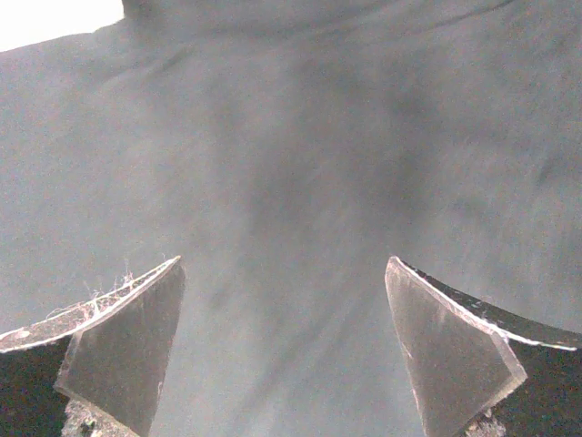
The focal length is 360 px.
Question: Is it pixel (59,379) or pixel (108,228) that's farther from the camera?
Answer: pixel (108,228)

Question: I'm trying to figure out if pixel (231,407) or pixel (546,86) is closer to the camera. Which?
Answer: pixel (546,86)

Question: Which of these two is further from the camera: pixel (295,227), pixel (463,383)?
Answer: pixel (295,227)

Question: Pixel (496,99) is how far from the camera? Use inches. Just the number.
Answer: 6.7

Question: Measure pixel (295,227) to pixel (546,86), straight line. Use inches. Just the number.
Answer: 5.5

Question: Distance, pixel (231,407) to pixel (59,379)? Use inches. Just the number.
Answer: 7.2

